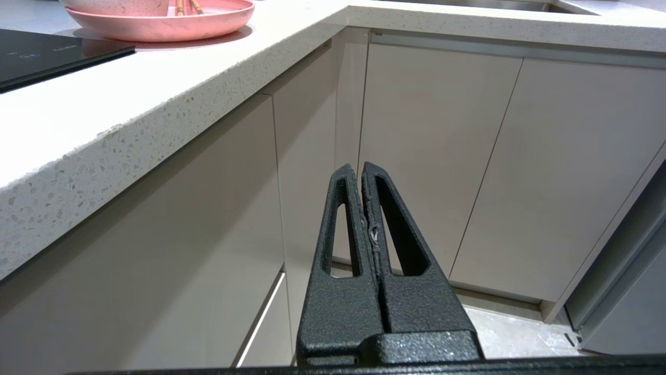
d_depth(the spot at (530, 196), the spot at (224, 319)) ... 402 mm.
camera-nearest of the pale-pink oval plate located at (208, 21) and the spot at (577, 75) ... The pale-pink oval plate located at (208, 21).
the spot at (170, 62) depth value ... 286 mm.
